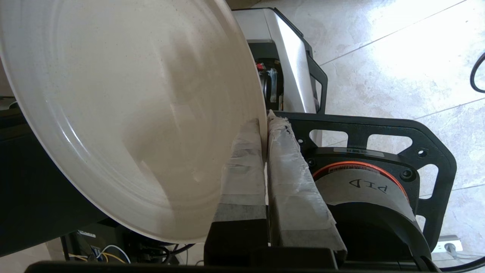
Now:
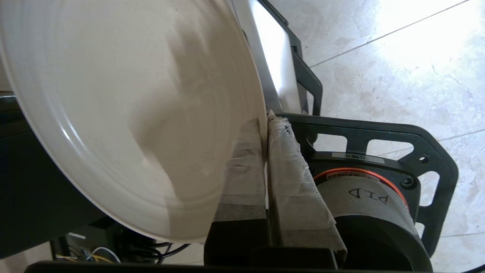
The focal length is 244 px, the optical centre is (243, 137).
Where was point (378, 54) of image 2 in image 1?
[367, 55]
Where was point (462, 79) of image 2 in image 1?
[428, 72]
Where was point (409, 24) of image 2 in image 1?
[389, 34]
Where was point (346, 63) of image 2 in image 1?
[344, 63]
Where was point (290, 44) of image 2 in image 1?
[305, 50]
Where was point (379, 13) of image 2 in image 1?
[367, 26]
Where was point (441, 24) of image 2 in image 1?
[411, 34]
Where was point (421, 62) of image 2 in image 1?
[398, 61]
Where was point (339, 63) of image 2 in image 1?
[339, 63]
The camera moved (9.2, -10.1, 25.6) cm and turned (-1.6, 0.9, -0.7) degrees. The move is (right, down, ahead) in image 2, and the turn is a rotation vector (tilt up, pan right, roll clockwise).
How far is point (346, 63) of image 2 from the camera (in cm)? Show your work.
Same point in image 1: (344, 63)
Lens distortion: small
Corrected for the turn = (344, 63) rotated by (1.6, -0.9, 0.7) degrees = (341, 57)
Shift in y = 57 − 63 = -6 px, too small to triangulate
Depth by eye ≈ 73.0 cm
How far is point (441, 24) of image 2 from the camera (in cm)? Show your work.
Same point in image 1: (411, 34)
Lens distortion: small
Corrected for the turn = (411, 34) rotated by (1.6, -0.9, 0.7) degrees = (409, 29)
Shift in x = 409 − 441 = -32 px
Pixels from centre = 409 − 243 = 166 px
Depth = (focal length × move right − pixels from centre × move ahead) / shift = (244 × 9.2 − 166 × 25.6) / (-32) = (2244.8 − 4249.6) / (-32) = -2004.8 / (-32) = 62.6 cm
